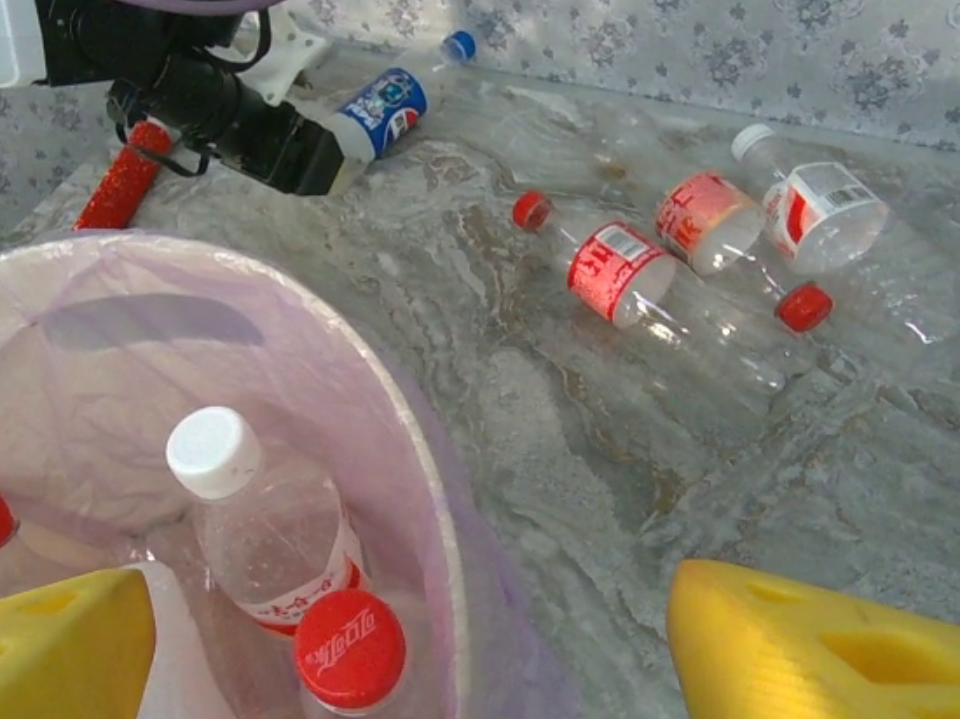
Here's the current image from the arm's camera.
Input: Would the pink bag near (105, 341) mostly fit inside a crop of the image's left half?
Output: Yes
Input: If the camera were rotated 180 degrees about its viewing axis, would the white-capped bottle near (262, 533) appear to the right of the gripper?
Output: Yes
Input: Which side of the white-capped bottle near (262, 533) is its near side to the gripper, right or left, as the camera sees it?
Output: Right
